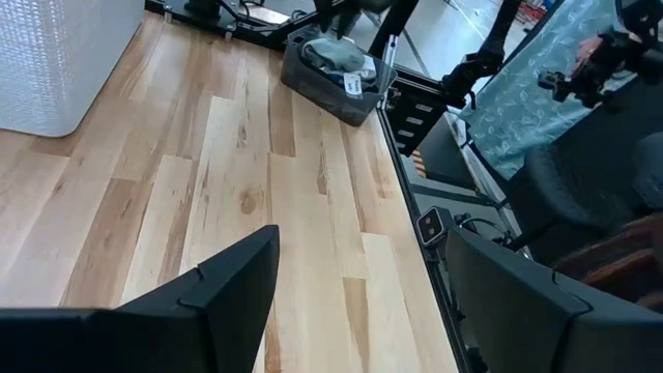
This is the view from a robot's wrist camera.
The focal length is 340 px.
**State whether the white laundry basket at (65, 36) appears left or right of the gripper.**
Hmm, left.

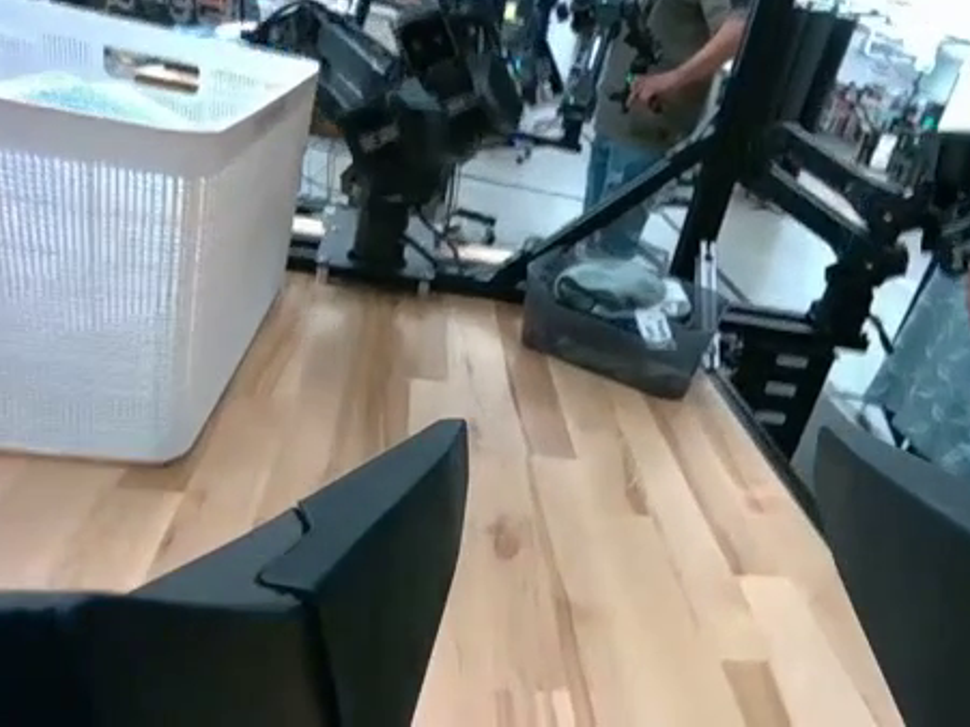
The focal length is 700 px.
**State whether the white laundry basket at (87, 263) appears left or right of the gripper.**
Hmm, left.

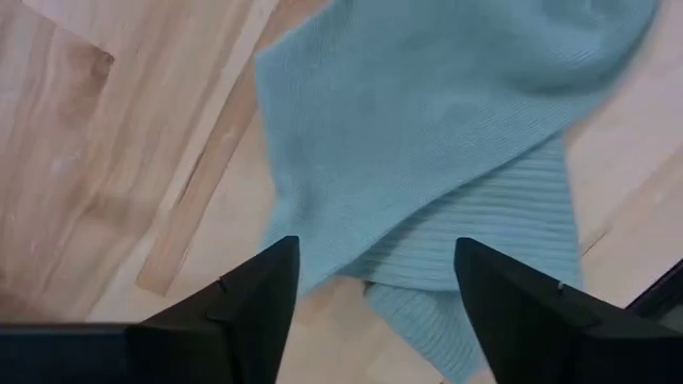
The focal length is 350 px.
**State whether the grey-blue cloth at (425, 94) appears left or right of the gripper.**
Hmm, right.

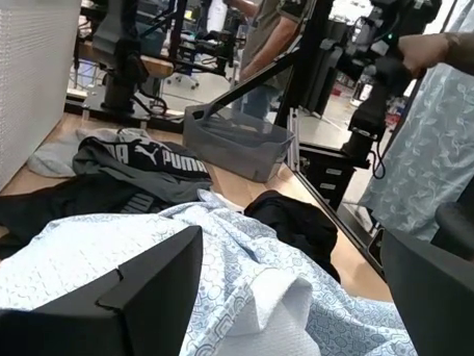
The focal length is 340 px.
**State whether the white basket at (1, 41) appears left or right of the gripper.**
Hmm, left.

